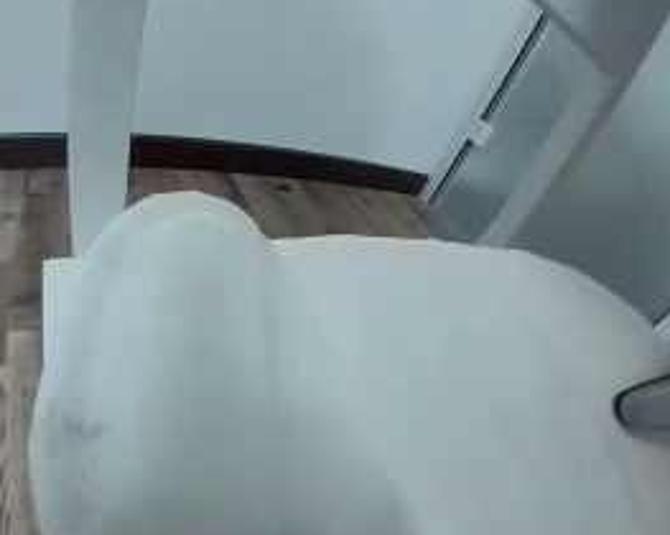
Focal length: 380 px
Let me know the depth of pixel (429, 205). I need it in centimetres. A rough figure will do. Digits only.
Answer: 169
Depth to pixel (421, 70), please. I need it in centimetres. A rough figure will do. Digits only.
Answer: 129
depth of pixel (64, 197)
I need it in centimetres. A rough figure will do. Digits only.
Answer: 85
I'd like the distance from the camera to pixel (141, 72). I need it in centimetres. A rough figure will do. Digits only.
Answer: 92
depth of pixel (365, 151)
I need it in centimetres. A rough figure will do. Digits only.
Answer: 144
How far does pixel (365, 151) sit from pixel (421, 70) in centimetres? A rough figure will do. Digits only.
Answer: 34
